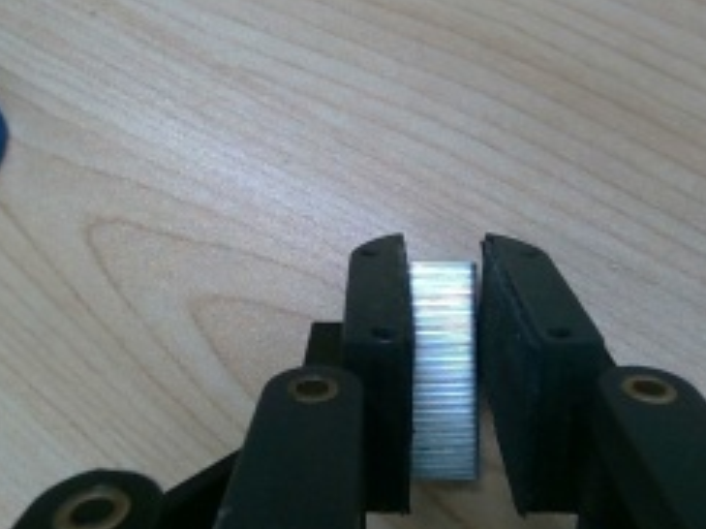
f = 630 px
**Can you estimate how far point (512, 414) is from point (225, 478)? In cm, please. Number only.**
3.5

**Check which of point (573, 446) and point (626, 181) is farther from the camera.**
point (626, 181)

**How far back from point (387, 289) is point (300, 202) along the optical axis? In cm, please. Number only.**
4.2

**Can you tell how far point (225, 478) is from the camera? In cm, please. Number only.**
6.8

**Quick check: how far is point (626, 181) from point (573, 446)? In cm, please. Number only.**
6.3

